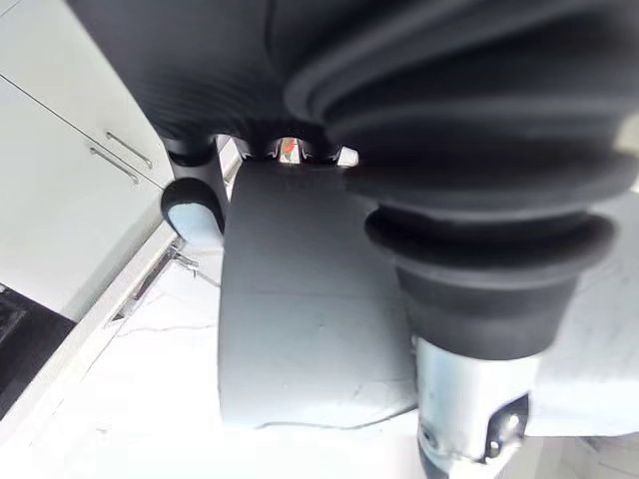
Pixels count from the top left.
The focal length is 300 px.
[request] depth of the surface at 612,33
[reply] approx. 3.8cm
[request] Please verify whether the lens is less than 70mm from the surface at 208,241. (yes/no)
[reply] no
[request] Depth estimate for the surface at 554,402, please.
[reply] approx. 9.1cm
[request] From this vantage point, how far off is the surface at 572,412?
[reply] approx. 9.5cm
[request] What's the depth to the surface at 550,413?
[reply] approx. 9.4cm
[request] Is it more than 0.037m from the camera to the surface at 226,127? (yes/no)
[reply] yes
